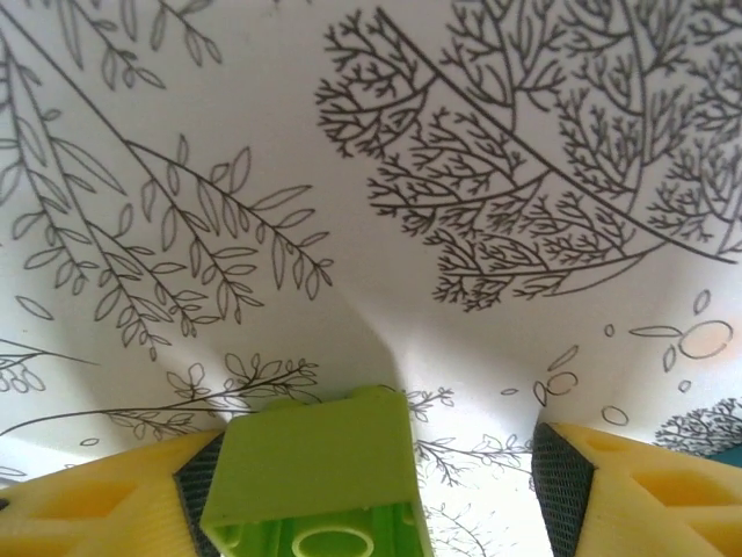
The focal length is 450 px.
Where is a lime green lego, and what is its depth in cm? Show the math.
Position in the image: (311, 474)
Edge pixels: (213, 472), (415, 472)
Apparent size = 415 - 213 = 202 px
Actual size ≈ 3.4 cm
Distance from the camera = focal length × actual size / apparent size = 450 × 3.4 / 202 = 7.6 cm
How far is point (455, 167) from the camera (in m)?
0.06
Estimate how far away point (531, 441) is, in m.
0.09
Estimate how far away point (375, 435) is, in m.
0.08
